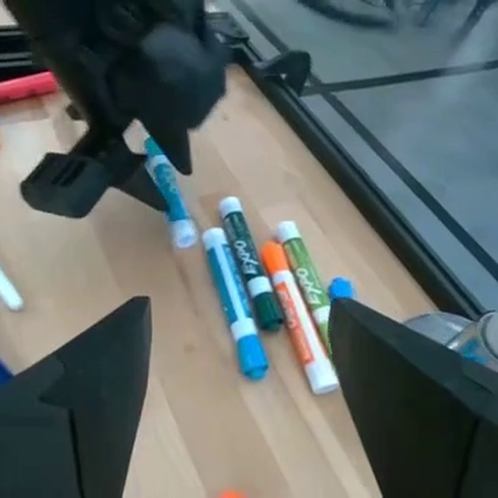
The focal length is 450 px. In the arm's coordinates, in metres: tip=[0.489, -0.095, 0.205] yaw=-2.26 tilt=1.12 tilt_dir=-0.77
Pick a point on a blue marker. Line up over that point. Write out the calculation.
Blue marker: at (227, 281)
Spot straight below the gripper: below the image
Offset right in the image ≈ 0.042 m
Offset up in the image ≈ 0.149 m
Image right, in the arm's axes = (cos(yaw), sin(yaw)) = (cos(-2.26), sin(-2.26)) = (-0.636, -0.772)
Image up, in the arm's axes = (-sin(yaw), cos(yaw)) = (0.772, -0.636)
Move = offset right × image right + offset up × image up = 0.042 × (-0.636, -0.772) + 0.149 × (0.772, -0.636) = (0.088, -0.127) m
Target = tip + move = (0.489, -0.095) + (0.088, -0.127) = (0.577, -0.222) m
Length of the move = √(0.088² + (-0.127)²) = 0.155 m
Lined up already (within 0.02 m)? 0.155 ≥ 0.02, so no
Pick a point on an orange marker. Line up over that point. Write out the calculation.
Orange marker: at (313, 358)
Spot straight below the gripper: below the image
Offset right in the image ≈ 0.102 m
Offset up in the image ≈ 0.095 m
Image right, in the arm's axes = (cos(yaw), sin(yaw)) = (cos(-2.26), sin(-2.26)) = (-0.636, -0.772)
Image up, in the arm's axes = (-sin(yaw), cos(yaw)) = (0.772, -0.636)
Move = offset right × image right + offset up × image up = 0.102 × (-0.636, -0.772) + 0.095 × (0.772, -0.636) = (0.008, -0.139) m
Target = tip + move = (0.489, -0.095) + (0.008, -0.139) = (0.497, -0.234) m
Length of the move = √(0.008² + (-0.139)²) = 0.139 m
Lined up already (within 0.02 m)? 0.139 ≥ 0.02, so no
